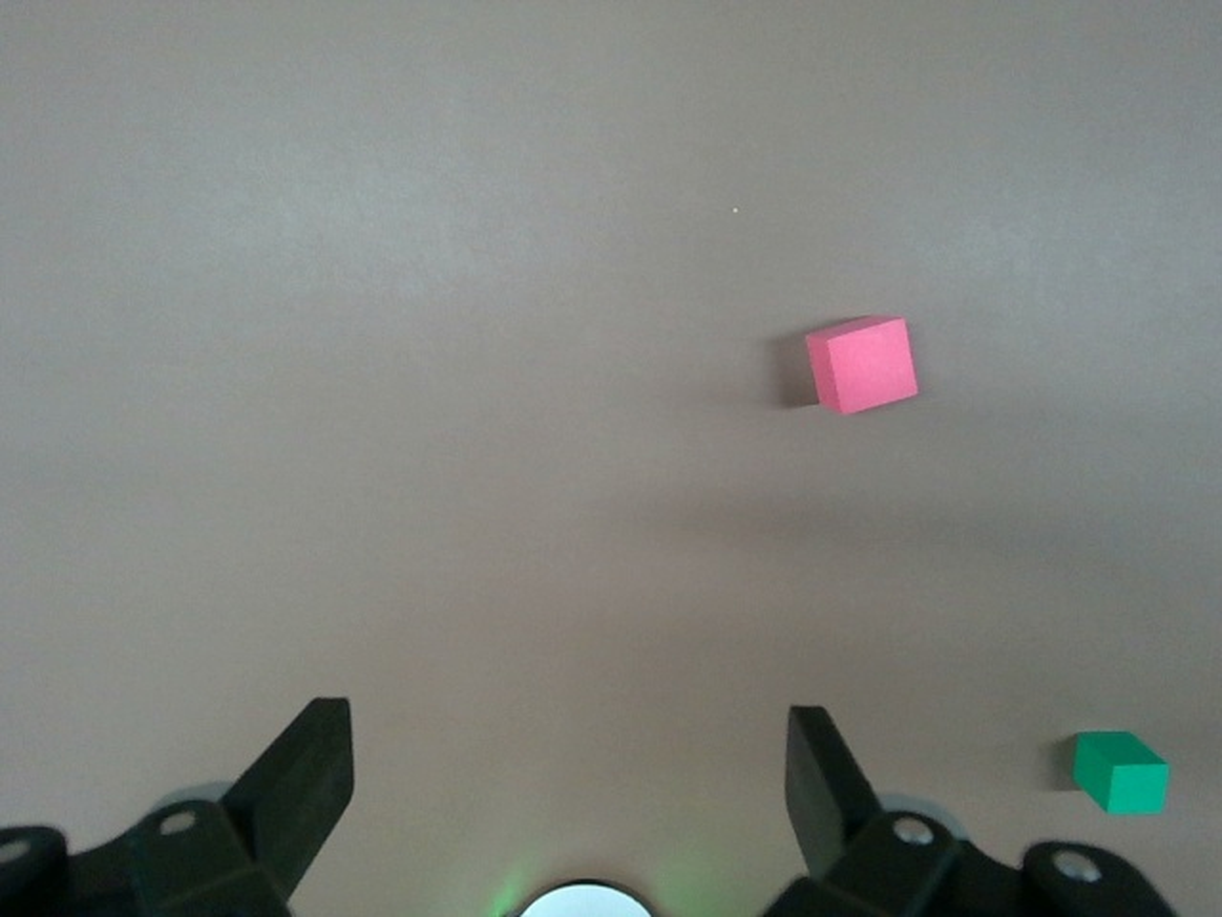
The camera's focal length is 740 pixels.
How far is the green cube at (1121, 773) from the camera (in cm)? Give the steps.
Physical span: about 6.9 cm
Opposite edges: (1121, 732), (1121, 812)
Span in the image = 812 - 732 = 80 px
Distance from the camera = focal length * physical span / span in the image = 740 * 6.9 / 80 = 63.8 cm
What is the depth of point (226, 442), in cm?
62.1
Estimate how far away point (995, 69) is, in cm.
56.0
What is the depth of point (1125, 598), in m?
0.658
